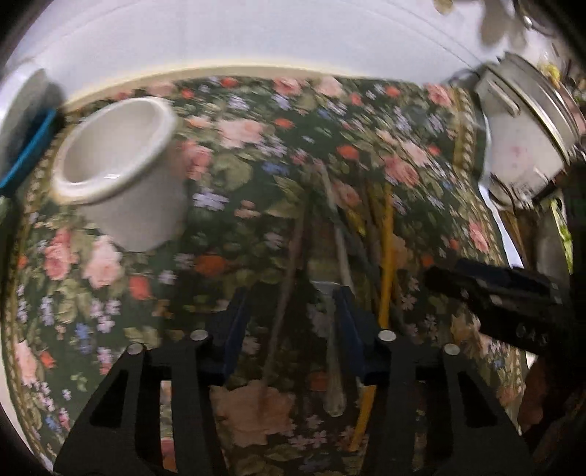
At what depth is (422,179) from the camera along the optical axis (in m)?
0.269

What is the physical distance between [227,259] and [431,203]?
9.69 inches

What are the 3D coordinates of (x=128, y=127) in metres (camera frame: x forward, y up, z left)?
(0.119, 0.081, 0.122)

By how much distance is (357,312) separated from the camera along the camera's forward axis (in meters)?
0.092

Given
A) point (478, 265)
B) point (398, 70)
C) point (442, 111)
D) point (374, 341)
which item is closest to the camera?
point (374, 341)

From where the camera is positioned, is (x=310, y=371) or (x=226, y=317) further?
(x=310, y=371)

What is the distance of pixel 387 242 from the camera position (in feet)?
0.649

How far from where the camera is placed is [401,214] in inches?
8.76

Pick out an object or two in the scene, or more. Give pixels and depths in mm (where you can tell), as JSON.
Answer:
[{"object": "white rice cooker", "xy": [524, 139]}, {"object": "dark chopstick", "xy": [286, 293], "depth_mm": 171}, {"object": "white cup", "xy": [121, 172], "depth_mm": 86}, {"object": "silver fork", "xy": [333, 366], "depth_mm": 152}]

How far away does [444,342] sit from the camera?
170 mm

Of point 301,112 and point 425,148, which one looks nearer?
point 301,112

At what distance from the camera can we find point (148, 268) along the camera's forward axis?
0.154 metres

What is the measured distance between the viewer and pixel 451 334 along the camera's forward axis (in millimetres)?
175

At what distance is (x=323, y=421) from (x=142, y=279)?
0.182 metres

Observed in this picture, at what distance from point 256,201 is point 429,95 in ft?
1.115

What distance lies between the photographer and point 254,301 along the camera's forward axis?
0.163 metres

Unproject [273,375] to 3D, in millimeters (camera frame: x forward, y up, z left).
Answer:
(141, -102, 15)

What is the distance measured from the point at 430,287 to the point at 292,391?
0.417ft
